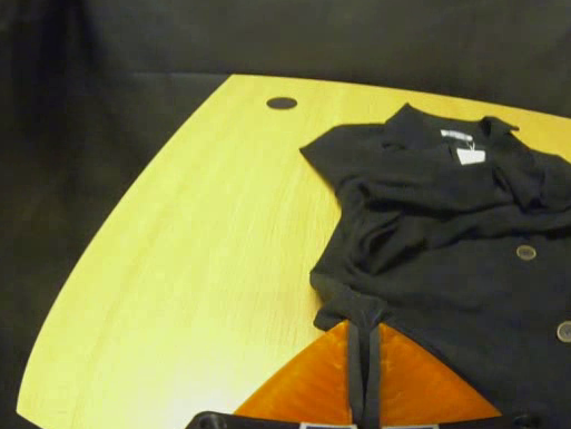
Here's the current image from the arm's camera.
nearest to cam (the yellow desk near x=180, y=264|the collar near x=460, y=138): the yellow desk
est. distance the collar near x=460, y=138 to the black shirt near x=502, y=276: 29 centimetres
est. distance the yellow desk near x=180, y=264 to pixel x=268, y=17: 61 centimetres
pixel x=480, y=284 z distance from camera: 28 centimetres
